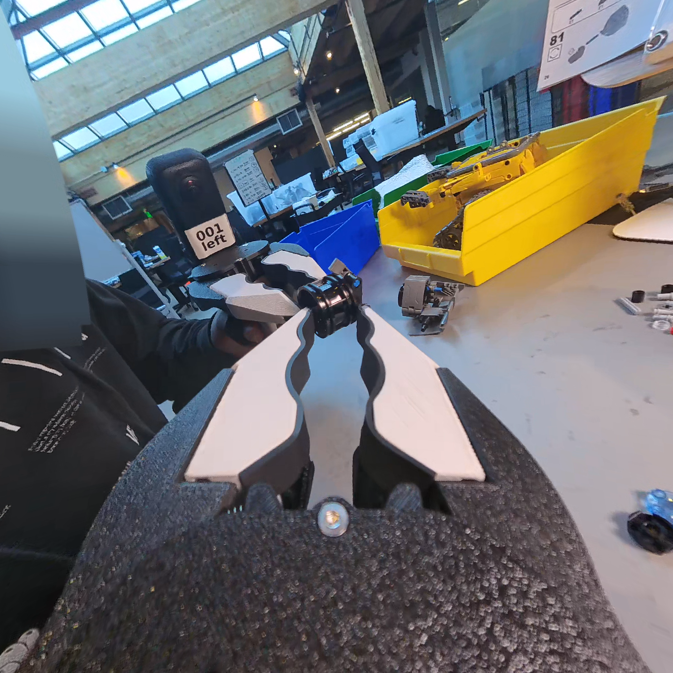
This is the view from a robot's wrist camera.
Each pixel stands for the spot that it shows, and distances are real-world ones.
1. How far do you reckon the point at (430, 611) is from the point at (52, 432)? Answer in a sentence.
The actual distance between the point at (430, 611) and the point at (52, 432) is close to 26.9 cm.
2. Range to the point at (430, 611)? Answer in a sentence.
The distance between the lens and the point at (430, 611) is 4.1 cm.
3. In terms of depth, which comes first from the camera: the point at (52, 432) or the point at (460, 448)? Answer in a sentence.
In this photo, of the point at (52, 432) and the point at (460, 448), the one closer to the camera is the point at (460, 448).
